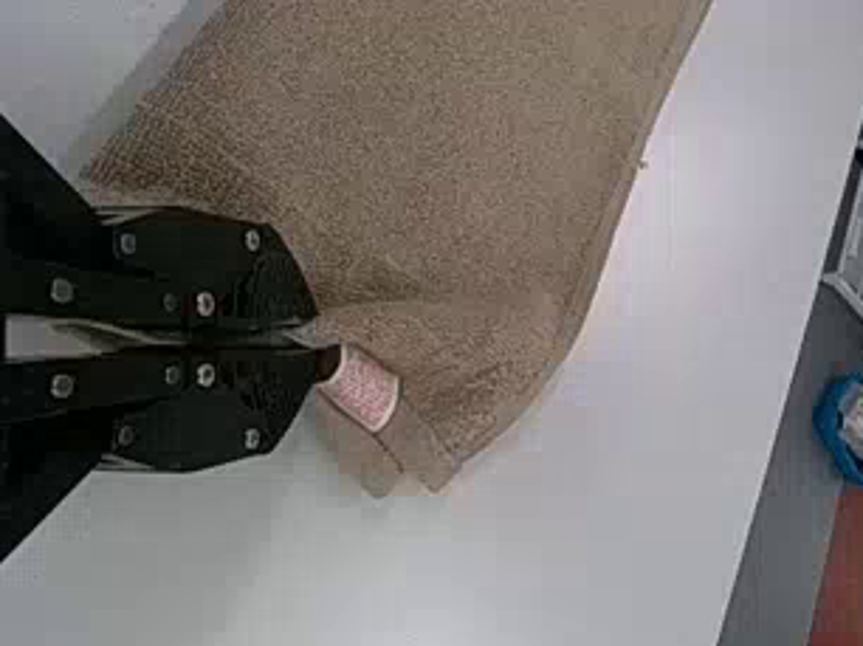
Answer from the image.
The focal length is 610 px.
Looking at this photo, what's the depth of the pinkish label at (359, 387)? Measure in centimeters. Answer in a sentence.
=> Relative to the camera, the pinkish label at (359, 387) sits at a depth of 19.2 centimeters.
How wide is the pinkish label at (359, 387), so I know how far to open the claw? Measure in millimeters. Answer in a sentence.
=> The pinkish label at (359, 387) is approximately 23 millimeters in width.
